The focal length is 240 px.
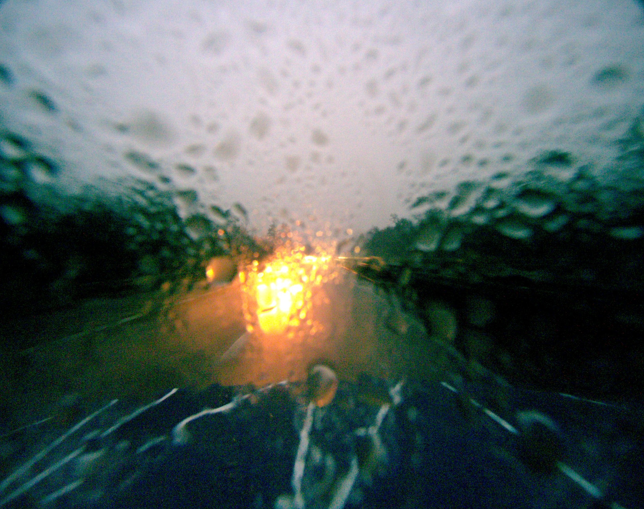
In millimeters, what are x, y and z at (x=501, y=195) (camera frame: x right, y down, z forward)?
(26909, -8748, 37021)

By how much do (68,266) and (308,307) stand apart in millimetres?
20582

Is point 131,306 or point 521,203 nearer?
point 131,306

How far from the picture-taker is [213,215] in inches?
2168

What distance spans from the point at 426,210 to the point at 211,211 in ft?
205

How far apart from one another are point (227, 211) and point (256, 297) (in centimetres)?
7380

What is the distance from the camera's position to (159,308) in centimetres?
857

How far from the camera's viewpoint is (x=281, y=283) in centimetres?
1562

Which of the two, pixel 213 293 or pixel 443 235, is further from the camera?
pixel 443 235

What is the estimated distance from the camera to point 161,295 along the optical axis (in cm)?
1204

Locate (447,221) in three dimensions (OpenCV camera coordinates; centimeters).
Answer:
(3958, -1035, 7799)

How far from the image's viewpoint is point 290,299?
8911 millimetres

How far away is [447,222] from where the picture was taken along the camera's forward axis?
256ft

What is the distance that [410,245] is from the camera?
48.5 metres

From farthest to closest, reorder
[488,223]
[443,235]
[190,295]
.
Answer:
1. [443,235]
2. [488,223]
3. [190,295]

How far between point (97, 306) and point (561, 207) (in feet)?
43.8

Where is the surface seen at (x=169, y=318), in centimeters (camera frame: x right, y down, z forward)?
(-441, 186, 696)

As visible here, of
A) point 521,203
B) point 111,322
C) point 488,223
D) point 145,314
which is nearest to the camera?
point 111,322

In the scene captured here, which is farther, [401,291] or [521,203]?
[521,203]

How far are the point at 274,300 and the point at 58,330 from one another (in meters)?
5.92

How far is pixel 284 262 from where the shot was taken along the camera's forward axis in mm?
21077

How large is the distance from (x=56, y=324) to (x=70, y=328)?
105cm

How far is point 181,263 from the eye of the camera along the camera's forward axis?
1396 inches
